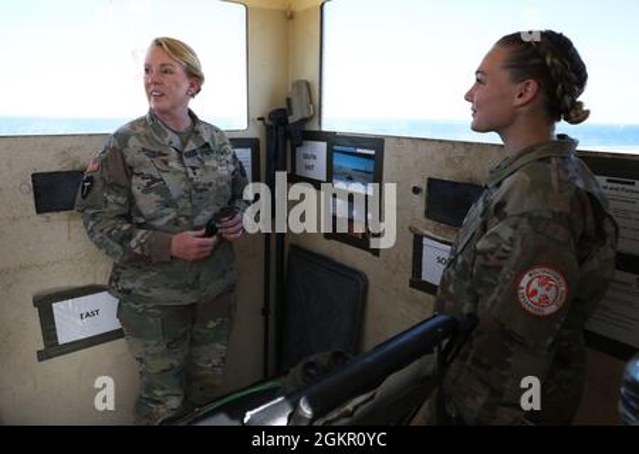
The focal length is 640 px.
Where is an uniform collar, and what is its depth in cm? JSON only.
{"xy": [531, 156], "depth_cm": 139.3}
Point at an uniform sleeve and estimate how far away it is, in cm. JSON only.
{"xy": [523, 300], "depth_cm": 130.3}
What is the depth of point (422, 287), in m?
2.129
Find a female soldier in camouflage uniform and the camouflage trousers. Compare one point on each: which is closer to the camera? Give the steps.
Female soldier in camouflage uniform: pixel (526, 241), depth ≈ 129.6 cm
Camouflage trousers: pixel (176, 352), depth ≈ 207.7 cm
Compare the depths: 129.6 < 207.7
Closer: female soldier in camouflage uniform
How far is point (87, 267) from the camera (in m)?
2.169
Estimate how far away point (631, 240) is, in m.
1.588
